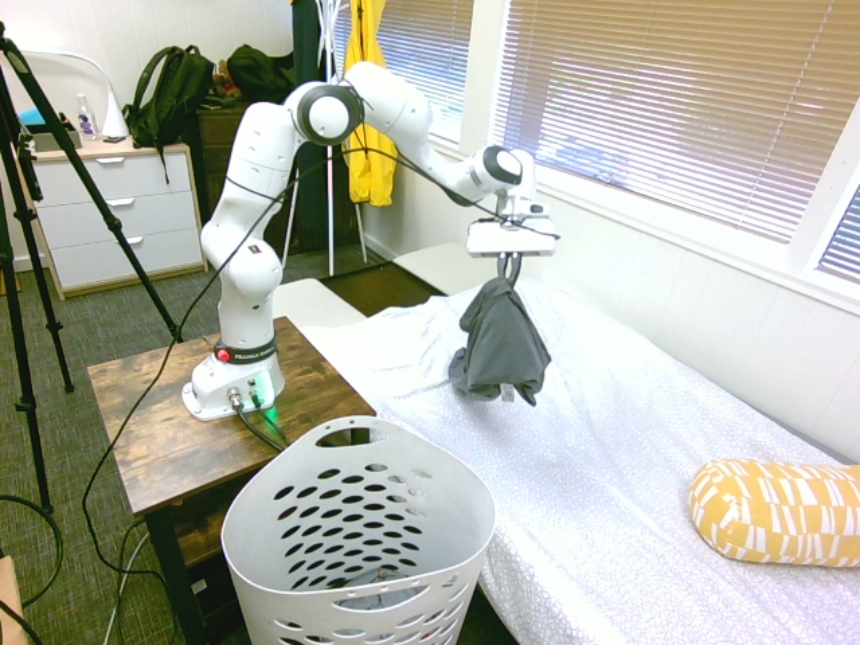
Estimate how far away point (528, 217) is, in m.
1.175
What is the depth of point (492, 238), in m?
1.204
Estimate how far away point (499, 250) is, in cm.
118.8
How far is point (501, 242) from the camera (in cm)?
119.1
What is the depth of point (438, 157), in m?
1.204
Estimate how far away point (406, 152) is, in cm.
112.5
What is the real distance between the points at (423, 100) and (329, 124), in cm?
21.6
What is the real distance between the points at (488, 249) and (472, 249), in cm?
3.9
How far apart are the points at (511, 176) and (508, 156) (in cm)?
4.6
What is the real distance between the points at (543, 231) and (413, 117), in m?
0.369
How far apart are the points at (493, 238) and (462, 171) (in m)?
0.167
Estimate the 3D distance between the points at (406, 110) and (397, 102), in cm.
2.3
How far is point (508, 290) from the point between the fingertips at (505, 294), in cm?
1.5
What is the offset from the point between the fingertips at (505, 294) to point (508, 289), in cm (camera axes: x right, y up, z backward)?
0.4, 1.1, 1.1
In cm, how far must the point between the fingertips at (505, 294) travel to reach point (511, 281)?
3.2
